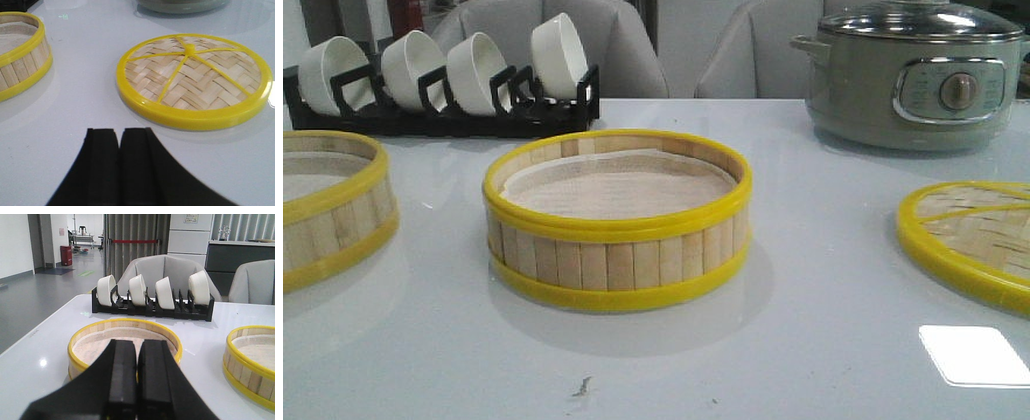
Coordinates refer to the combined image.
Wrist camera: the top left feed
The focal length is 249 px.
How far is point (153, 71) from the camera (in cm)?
35.4
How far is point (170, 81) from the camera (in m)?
0.330
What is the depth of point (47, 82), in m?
0.409
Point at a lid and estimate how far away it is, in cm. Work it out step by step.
Position in the image: (194, 78)
Edge pixels: (116, 73), (269, 90)
Span in the image = √((269 - 116)² + (90 - 73)²) = 154 px
Real span ≈ 20.2 cm
Depth = focal length × real span / span in the image = 249 × 20.2 / 154 = 32.7 cm
